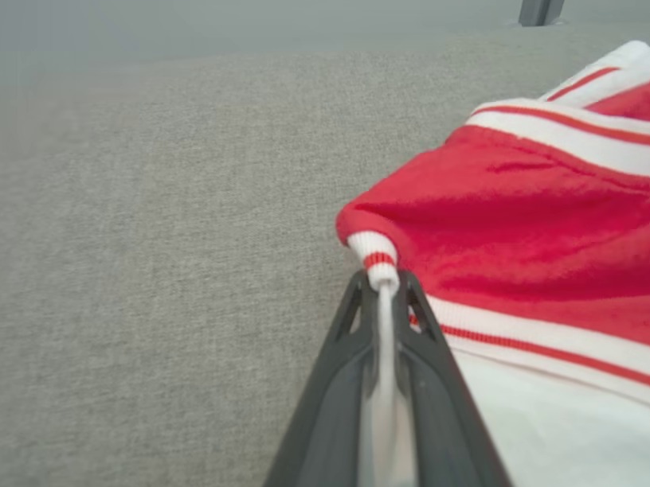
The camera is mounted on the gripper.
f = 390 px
Checking: how far is the jersey at pixel <641, 211> from my camera right now?
Looks like 4.5 in.
Could you check if the spot at <248, 283> is closer to the camera than 3 in?
no
How far from the camera would you say the spot at <296, 213> is?
6.3 in from the camera.
Camera-to-spot at <636, 220> range?
The depth is 4.5 in.
